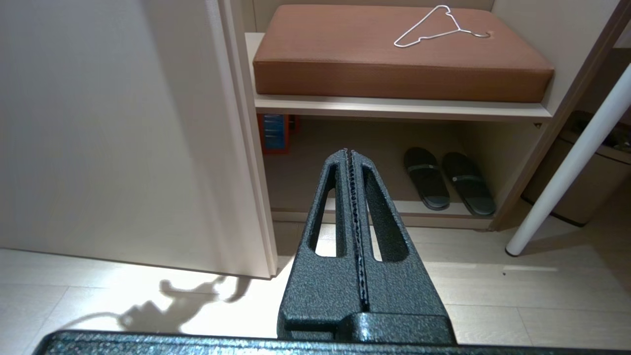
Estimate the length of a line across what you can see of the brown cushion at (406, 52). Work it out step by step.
Real size ≈ 67.6 cm
Edge pixels: (258, 48), (542, 57)
Apparent size = √((542 − 258)² + (57 − 48)²) = 284 px
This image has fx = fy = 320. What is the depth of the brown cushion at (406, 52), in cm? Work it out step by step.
Distance from the camera = focal length × real size ÷ apparent size = 320 × 67.6 ÷ 284 = 76.2 cm
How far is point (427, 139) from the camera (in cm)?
122.9
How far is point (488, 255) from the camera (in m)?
0.951
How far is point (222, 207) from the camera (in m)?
0.706
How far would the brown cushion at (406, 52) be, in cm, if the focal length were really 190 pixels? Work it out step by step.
Distance from the camera = focal length × real size ÷ apparent size = 190 × 67.6 ÷ 284 = 45.2 cm
